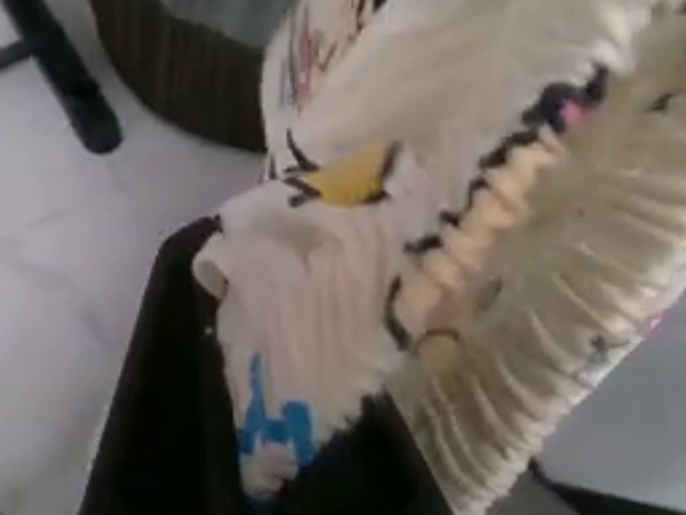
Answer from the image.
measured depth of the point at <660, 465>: 83.9 cm
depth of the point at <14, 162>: 80.6 cm
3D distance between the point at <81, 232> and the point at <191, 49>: 20.3 cm
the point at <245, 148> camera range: 85.3 cm
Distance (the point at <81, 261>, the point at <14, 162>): 12.5 cm
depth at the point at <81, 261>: 78.4 cm
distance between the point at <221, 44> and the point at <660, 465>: 53.2 cm
